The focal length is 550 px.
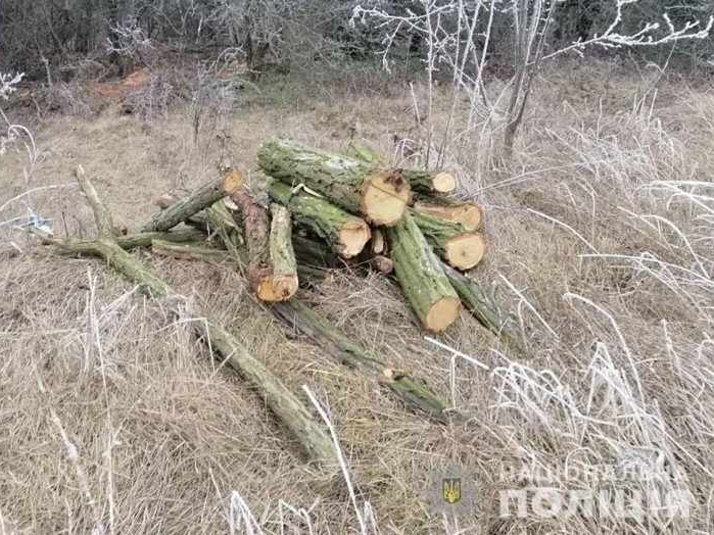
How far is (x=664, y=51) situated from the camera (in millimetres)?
7751

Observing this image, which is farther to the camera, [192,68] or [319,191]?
[192,68]

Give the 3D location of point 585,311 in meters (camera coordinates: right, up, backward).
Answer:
(1.01, -0.20, -2.47)

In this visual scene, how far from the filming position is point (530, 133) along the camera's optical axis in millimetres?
4538

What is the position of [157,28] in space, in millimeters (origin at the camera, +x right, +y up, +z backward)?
(-2677, 3219, -7430)

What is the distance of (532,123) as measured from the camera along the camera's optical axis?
4773 millimetres

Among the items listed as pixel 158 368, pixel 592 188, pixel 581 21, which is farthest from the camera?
pixel 581 21

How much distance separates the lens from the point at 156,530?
1.74 metres

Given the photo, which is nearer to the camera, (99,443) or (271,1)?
(99,443)

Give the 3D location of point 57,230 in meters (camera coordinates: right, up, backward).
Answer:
(-2.16, 0.27, -3.98)

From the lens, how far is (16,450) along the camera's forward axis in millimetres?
1961

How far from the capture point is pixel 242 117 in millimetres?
6374

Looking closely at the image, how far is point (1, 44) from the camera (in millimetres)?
6885

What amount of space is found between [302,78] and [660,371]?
622cm

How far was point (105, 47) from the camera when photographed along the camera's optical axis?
7334 millimetres

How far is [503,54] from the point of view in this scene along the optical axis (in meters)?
8.04

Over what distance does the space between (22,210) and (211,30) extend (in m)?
4.51

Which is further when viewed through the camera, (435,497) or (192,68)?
(192,68)

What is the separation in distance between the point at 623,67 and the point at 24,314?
7.69 meters

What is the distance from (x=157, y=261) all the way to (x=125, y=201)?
1965 mm

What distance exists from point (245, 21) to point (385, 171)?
519 centimetres

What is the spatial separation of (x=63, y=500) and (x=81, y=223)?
234 cm

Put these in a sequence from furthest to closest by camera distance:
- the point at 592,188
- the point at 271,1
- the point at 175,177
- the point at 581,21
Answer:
the point at 581,21 → the point at 271,1 → the point at 175,177 → the point at 592,188
